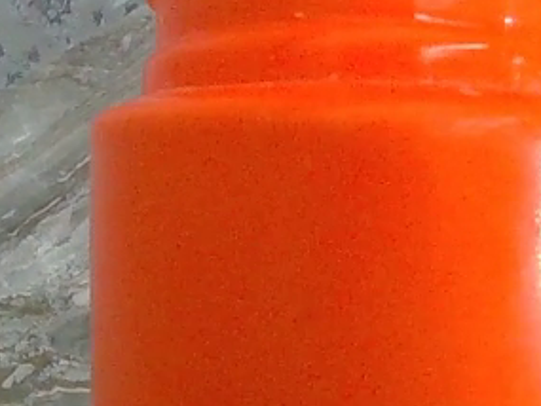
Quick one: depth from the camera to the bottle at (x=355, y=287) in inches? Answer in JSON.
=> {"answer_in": 2.1}
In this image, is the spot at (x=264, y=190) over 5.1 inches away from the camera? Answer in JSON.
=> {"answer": false}
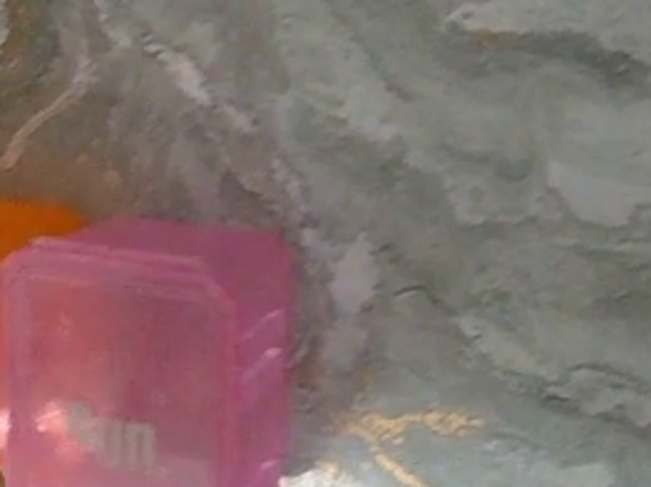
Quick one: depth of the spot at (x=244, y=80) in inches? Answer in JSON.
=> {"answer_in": 4.6}
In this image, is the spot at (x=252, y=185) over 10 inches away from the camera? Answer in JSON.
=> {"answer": false}
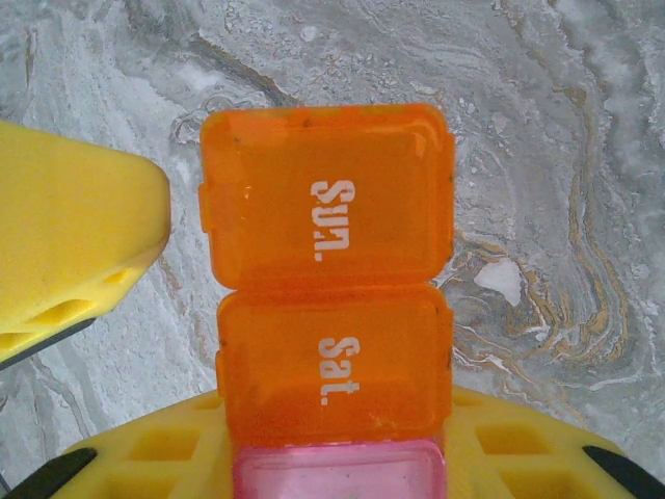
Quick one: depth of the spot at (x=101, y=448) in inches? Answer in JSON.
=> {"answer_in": 2.5}
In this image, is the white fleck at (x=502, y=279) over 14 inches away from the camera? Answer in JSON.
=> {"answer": false}
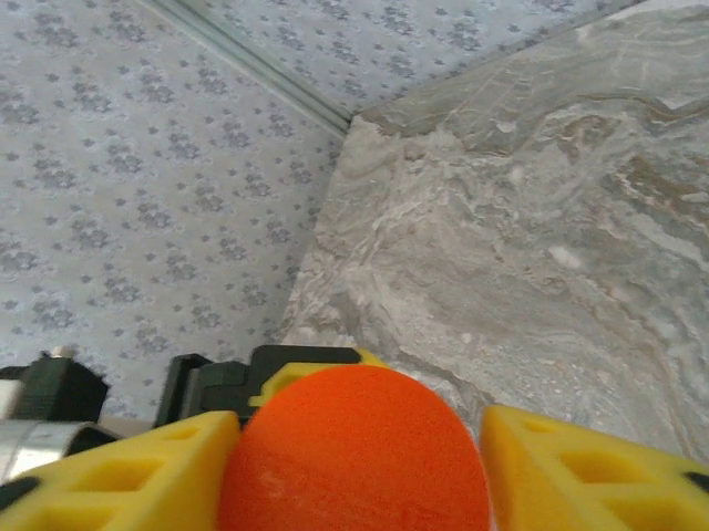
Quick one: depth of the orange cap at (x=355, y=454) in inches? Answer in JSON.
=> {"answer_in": 3.1}
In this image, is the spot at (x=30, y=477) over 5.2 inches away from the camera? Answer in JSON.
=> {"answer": false}
